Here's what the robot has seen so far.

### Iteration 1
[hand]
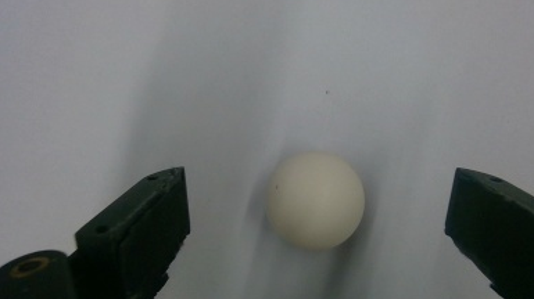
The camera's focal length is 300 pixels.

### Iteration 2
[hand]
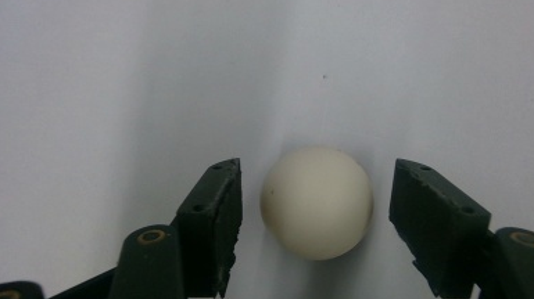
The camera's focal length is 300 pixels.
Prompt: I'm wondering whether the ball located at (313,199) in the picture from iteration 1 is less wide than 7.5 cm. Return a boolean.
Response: True

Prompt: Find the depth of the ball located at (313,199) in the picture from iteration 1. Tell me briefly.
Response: 10.4 cm or so.

